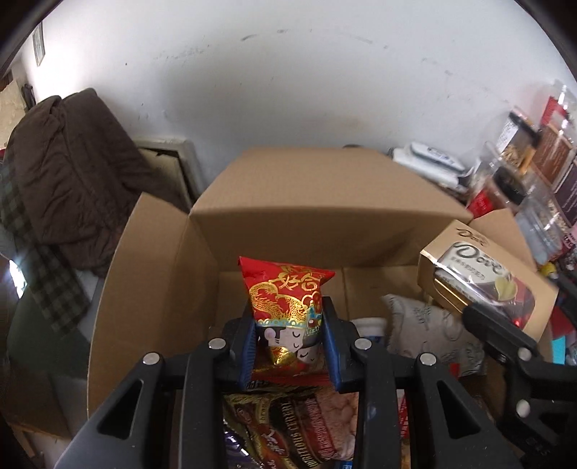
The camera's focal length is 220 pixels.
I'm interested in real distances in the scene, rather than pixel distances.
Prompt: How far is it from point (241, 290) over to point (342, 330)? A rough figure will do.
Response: Between point (241, 290) and point (342, 330), the distance is 13 centimetres.

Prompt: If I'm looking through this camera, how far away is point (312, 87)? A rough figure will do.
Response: From the lens, point (312, 87) is about 32 centimetres away.

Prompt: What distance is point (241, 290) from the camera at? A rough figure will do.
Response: Seen from the camera, point (241, 290) lies at a depth of 20 centimetres.

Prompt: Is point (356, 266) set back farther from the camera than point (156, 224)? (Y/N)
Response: Y

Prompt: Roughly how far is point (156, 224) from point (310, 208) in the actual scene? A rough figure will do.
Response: Going straight from point (156, 224) to point (310, 208) covers 10 centimetres.

